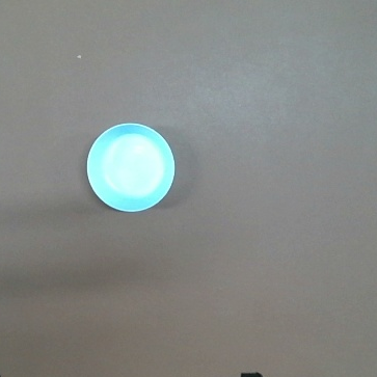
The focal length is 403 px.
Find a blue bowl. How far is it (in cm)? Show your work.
Position in the image: (131, 166)
Endpoints: (86, 168), (174, 168)
Apparent span = 174 - 86 = 88 px
Actual span: about 12.7 cm
Depth = focal length * actual span / apparent span = 403 * 12.7 / 88 = 58.2 cm
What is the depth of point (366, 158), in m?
0.57
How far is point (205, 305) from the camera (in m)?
0.64
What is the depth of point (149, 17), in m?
0.54
